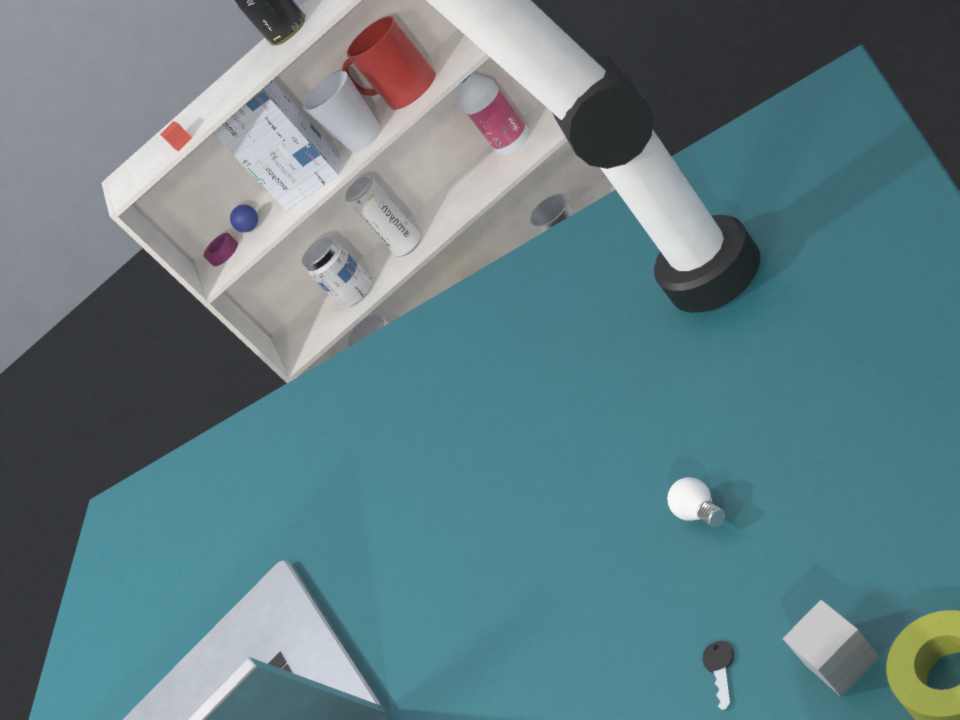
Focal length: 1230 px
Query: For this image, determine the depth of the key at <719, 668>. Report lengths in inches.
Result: 29.5 inches.
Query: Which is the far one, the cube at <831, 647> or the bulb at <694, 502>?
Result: The bulb.
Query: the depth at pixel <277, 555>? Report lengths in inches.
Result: 43.7 inches.
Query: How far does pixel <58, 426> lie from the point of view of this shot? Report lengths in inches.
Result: 130.9 inches.
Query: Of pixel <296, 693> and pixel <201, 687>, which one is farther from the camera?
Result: Pixel <201, 687>.
